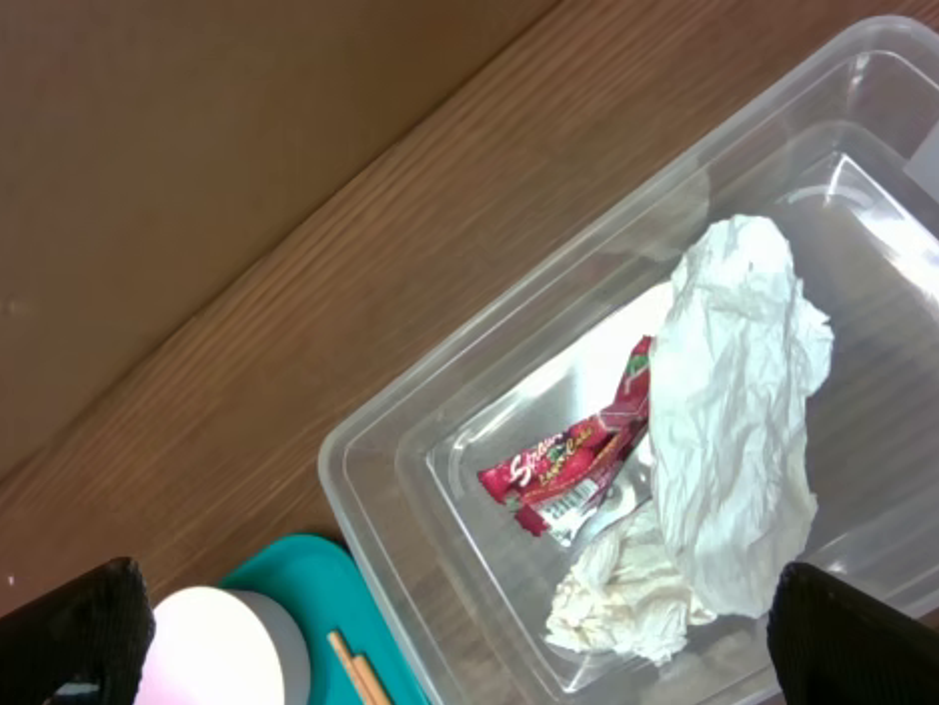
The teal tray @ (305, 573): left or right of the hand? Left.
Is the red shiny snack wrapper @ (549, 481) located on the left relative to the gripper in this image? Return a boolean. False
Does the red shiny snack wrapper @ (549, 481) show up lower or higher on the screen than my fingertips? Higher.
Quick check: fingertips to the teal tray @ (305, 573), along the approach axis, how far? 10.1 in.
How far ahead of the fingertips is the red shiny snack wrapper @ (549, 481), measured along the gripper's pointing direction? 8.0 in.
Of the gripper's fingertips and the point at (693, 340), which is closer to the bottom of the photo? The gripper's fingertips.
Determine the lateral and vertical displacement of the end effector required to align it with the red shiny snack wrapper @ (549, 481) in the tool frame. Right by 1.8 in, down by 4.9 in.
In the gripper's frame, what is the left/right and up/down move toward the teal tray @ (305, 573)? Left by 4.0 in, down by 9.3 in.
